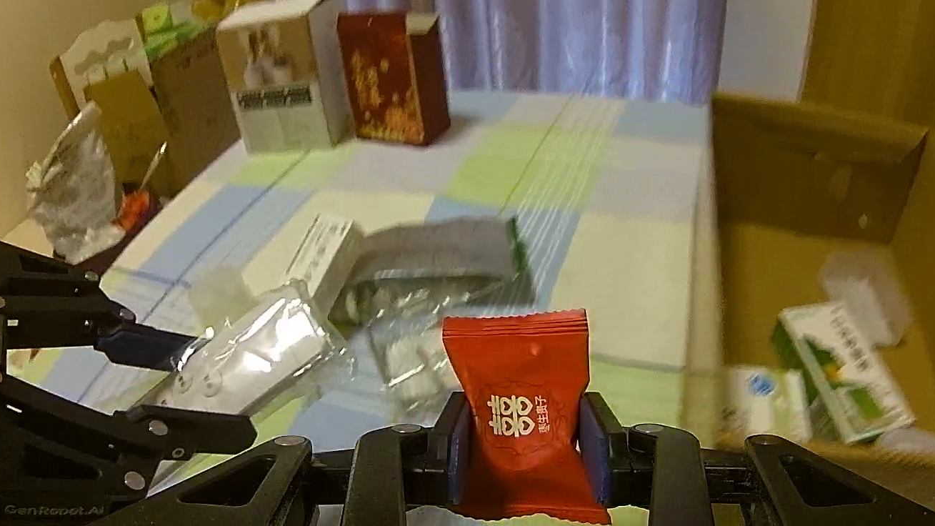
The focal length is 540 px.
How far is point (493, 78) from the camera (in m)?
1.488
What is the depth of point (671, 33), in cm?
131.1
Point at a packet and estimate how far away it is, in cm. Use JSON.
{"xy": [525, 368], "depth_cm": 12.2}
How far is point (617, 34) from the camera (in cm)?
135.3
